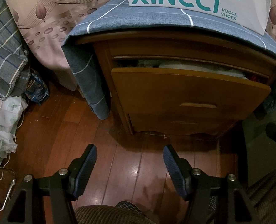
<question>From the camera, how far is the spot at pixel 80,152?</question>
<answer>0.534 meters</answer>
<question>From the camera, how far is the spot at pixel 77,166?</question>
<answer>0.075 meters</answer>
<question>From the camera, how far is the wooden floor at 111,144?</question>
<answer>0.537 meters</answer>
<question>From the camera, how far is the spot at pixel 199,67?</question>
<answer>0.233 meters</answer>
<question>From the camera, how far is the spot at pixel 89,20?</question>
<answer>0.157 meters</answer>
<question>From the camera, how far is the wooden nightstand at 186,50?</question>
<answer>0.194 meters</answer>
